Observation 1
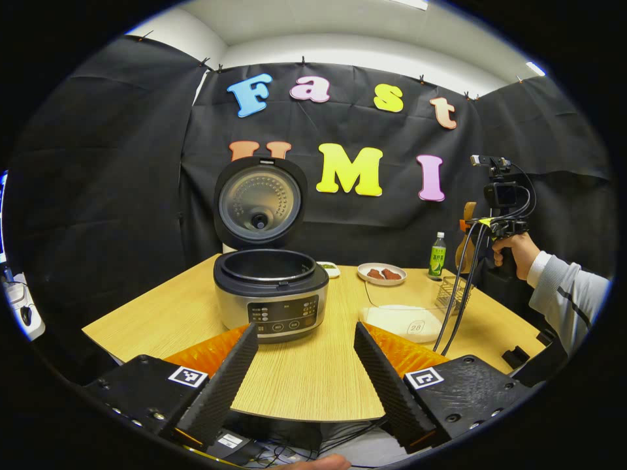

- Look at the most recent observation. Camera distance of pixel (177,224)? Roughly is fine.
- 91 cm
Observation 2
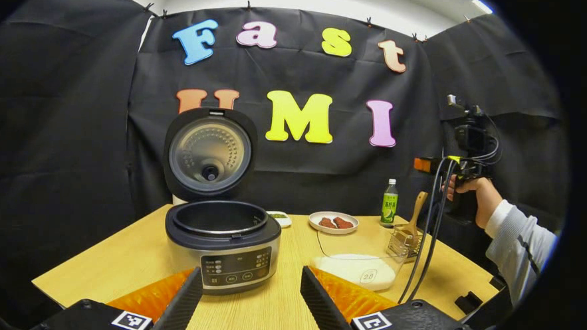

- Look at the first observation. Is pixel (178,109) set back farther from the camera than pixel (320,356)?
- yes
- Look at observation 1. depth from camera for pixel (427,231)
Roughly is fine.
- 104 cm
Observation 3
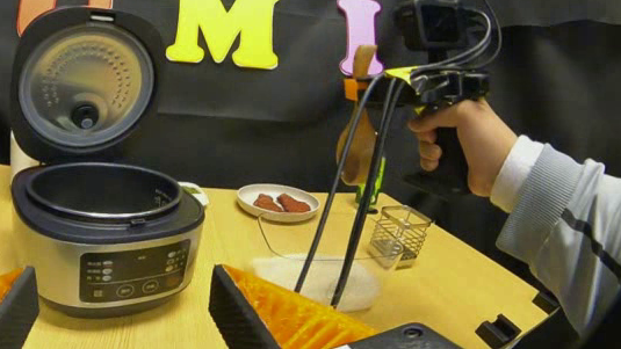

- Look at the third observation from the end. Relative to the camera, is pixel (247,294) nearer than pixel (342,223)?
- yes
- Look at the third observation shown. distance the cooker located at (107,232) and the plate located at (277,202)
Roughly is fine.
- 56 cm
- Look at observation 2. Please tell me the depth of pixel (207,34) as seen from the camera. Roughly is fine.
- 96 cm
